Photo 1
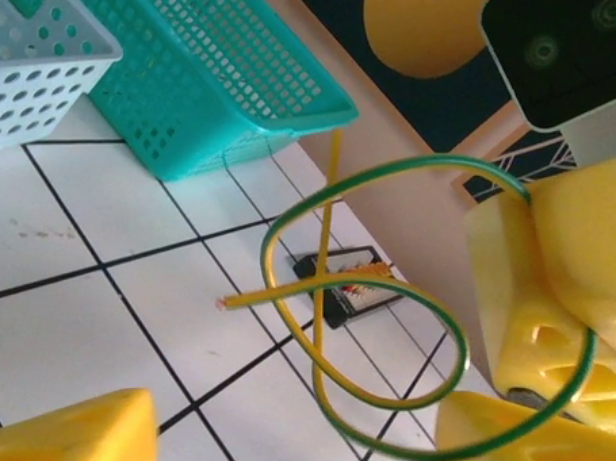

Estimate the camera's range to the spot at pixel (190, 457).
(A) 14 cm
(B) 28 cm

B

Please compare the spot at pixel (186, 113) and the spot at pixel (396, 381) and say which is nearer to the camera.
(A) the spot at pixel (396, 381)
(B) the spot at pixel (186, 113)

B

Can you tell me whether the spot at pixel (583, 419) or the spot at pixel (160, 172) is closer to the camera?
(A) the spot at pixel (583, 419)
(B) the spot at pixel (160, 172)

A

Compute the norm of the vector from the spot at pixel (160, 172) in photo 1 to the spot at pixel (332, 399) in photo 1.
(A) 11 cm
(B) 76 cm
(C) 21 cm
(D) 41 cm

C

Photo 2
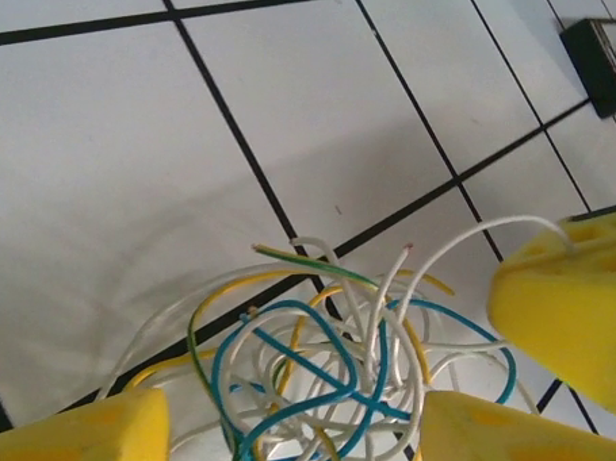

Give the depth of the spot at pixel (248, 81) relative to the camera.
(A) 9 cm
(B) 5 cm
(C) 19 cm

C

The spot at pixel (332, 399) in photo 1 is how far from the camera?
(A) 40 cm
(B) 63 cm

A

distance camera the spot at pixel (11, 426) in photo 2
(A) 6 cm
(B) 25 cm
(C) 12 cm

C

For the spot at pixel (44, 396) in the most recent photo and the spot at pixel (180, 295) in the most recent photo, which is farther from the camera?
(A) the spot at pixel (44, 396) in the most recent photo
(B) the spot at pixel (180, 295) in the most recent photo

B

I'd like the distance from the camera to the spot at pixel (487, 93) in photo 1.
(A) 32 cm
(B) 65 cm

B

